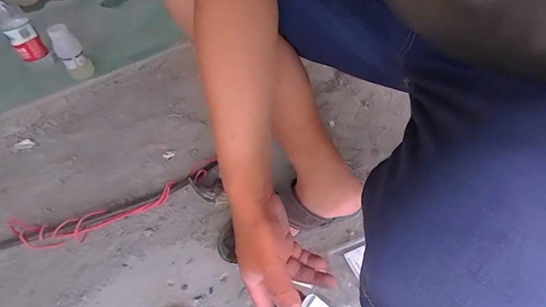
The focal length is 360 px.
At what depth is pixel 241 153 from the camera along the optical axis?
14.36 inches

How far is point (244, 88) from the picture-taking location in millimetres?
359

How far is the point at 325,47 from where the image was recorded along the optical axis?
456mm

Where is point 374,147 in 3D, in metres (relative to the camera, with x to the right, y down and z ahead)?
(0.208, -0.012, 0.732)

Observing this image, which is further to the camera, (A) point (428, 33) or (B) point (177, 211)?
(B) point (177, 211)

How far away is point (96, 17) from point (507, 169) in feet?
4.09

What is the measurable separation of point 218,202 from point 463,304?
532mm

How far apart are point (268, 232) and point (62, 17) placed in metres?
1.12

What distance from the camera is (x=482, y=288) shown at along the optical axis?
0.17 meters

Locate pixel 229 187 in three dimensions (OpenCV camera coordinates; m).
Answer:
(-0.043, 0.034, 0.363)

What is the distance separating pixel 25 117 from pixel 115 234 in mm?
428

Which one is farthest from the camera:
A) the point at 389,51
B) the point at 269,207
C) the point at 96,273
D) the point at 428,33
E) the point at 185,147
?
the point at 185,147

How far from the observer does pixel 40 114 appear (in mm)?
864

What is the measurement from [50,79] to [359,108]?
2.641ft

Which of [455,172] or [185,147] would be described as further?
[185,147]

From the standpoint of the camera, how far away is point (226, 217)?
0.66m

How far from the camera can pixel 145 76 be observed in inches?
37.57

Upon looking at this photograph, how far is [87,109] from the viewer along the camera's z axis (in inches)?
35.06

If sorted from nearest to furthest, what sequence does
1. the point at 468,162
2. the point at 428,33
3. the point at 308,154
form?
the point at 468,162
the point at 428,33
the point at 308,154

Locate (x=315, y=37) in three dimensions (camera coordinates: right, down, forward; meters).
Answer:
(0.053, -0.145, 0.447)

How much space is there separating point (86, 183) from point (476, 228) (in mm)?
758

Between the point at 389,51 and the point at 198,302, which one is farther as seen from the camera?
the point at 198,302

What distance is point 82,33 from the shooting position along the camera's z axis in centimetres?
108.1
